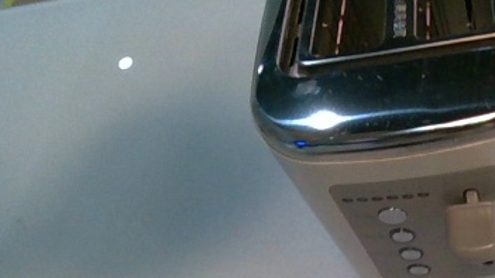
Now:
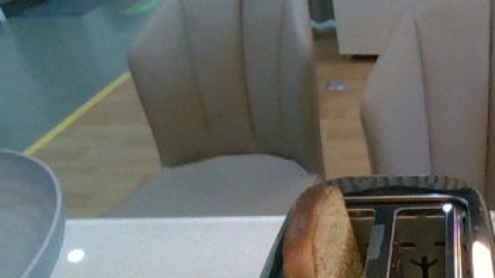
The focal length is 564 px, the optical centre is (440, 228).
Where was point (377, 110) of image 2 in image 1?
out of view
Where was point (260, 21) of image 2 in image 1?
out of view
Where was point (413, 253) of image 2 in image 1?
out of view
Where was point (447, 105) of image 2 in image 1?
out of view
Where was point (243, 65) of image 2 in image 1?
out of view
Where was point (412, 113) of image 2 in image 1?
out of view
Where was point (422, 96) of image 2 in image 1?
out of view
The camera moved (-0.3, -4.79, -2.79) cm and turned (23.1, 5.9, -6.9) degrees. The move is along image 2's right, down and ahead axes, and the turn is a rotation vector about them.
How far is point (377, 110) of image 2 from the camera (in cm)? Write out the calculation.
Match in image 1: out of view, so can't triangulate
Depth by eye ≈ 101.8 cm
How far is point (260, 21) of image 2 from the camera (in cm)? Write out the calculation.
Match in image 1: out of view, so can't triangulate
Depth by eye ≈ 131.7 cm
